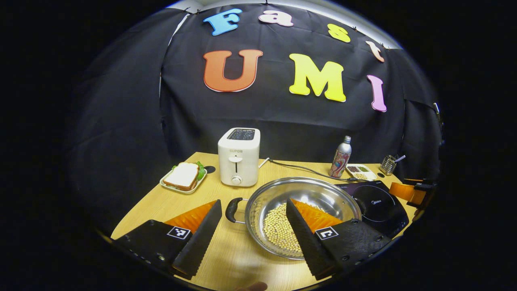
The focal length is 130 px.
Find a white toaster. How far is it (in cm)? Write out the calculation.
Pixel: (239, 142)
Edges: (218, 155), (258, 158)
Span in pixels = sqrt((258 - 218)^2 + (158 - 155)^2) = 40 px
Actual span: about 11.0 cm
Depth = focal length * actual span / span in pixels = 130 * 11.0 / 40 = 35.8 cm
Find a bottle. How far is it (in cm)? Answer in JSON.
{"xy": [343, 152], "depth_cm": 40.4}
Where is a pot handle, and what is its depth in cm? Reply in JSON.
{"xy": [232, 205], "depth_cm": 23.2}
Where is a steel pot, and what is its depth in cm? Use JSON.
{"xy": [309, 190], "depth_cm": 31.6}
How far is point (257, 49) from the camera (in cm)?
48.7
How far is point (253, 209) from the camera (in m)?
0.246
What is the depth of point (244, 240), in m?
0.208
